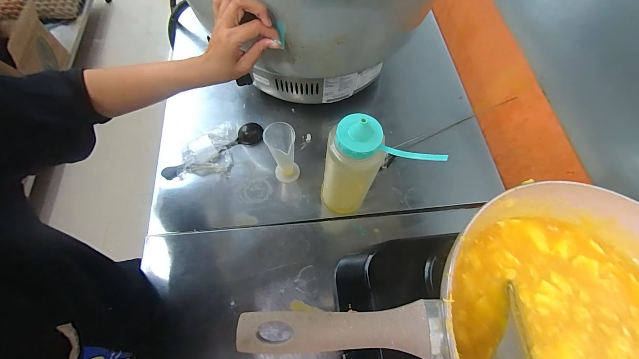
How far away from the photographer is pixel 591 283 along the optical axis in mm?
323

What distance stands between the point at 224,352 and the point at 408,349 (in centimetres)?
31.7

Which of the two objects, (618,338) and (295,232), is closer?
(618,338)

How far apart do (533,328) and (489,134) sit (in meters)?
0.644

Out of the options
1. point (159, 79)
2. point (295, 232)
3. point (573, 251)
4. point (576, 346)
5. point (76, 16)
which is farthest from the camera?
point (76, 16)

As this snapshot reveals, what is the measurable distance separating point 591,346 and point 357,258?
0.279 meters

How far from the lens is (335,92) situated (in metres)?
0.559

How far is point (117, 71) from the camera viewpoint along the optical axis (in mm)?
373

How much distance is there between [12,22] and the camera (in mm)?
1619

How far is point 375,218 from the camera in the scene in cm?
52.5

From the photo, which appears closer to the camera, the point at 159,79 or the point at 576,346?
the point at 576,346

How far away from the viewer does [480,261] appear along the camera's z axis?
1.081ft

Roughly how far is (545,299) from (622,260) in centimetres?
11.6

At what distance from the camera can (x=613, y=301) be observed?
0.316m

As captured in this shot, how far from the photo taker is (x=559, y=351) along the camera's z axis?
29.5cm

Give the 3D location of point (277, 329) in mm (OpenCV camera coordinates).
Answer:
(-68, 242, 443)

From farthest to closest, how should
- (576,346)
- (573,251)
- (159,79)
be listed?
(159,79) → (573,251) → (576,346)

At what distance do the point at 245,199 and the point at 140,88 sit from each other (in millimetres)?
250

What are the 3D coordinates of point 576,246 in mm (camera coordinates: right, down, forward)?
(317, 83, 339)

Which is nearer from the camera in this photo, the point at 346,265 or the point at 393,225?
the point at 346,265

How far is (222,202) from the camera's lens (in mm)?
535

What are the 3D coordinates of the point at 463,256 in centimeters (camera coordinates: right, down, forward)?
(17.4, 9.3, 33.1)

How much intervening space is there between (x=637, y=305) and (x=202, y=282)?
1.914 ft
